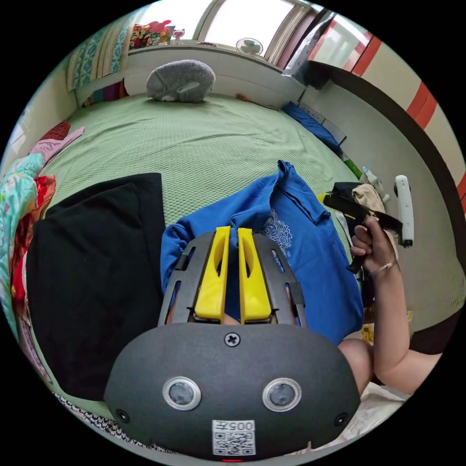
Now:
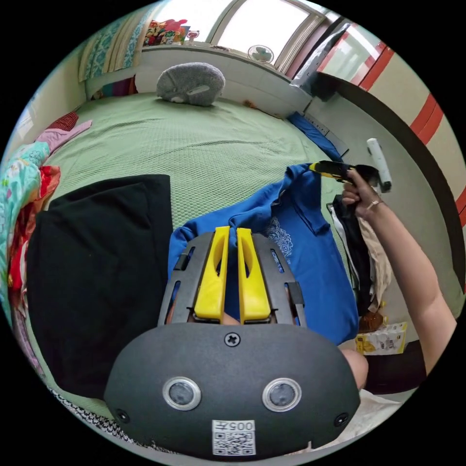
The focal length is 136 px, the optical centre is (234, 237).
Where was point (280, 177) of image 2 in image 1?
[275, 167]
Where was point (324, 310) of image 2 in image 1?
[327, 303]
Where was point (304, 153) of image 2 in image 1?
[300, 142]
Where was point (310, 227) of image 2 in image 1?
[309, 216]
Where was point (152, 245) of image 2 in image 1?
[144, 244]
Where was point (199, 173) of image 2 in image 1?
[191, 168]
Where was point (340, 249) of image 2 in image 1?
[342, 238]
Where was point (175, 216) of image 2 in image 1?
[168, 213]
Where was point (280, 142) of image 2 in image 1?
[275, 133]
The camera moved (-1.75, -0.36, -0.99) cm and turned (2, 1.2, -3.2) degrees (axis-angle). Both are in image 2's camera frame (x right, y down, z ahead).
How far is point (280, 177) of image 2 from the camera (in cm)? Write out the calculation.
In image 1: (275, 167)
Lens distortion: too large to triangulate
Depth ≈ 50.5 cm
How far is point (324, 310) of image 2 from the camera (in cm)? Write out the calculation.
In image 1: (327, 303)
Lens distortion: too large to triangulate
Depth ≈ 31.3 cm
